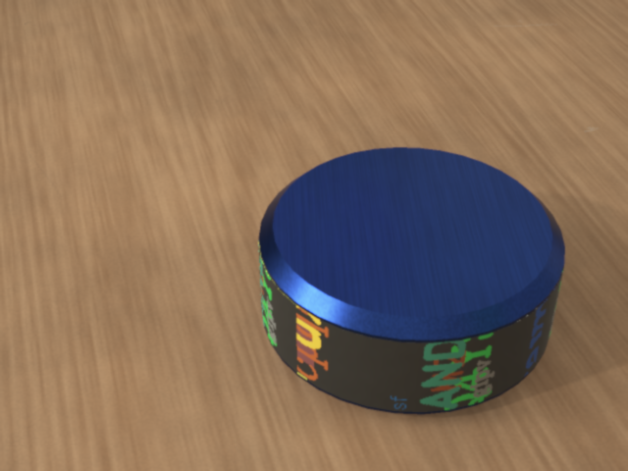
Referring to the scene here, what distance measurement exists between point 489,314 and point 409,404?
0.033m

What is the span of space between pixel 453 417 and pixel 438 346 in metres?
0.029

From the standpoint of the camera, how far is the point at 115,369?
0.277 m

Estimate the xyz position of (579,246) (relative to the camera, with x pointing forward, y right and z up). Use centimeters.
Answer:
(32.0, 8.6, -0.4)

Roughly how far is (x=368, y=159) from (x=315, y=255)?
0.049 m

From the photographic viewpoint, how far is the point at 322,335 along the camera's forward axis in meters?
0.252

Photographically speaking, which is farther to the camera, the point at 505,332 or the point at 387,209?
the point at 387,209

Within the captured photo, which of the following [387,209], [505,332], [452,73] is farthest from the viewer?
[452,73]

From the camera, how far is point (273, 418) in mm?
263

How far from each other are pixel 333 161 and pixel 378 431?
8.4cm

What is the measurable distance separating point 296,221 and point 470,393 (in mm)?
66

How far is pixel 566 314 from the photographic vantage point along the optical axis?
29.5 cm

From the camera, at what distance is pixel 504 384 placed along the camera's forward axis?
0.262 metres

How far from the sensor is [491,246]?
10.41 inches

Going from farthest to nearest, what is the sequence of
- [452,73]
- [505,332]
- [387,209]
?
[452,73] → [387,209] → [505,332]

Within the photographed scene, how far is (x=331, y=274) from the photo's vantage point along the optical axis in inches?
10.06

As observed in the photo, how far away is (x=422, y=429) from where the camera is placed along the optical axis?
0.260 meters

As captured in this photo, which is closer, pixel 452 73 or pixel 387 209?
pixel 387 209

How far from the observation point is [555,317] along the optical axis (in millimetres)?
294

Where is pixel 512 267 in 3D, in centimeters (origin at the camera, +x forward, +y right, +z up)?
(25.8, 5.2, -0.8)

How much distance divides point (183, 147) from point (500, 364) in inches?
6.40

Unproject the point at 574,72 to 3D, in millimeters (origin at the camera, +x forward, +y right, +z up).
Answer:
(413, 109, 69)
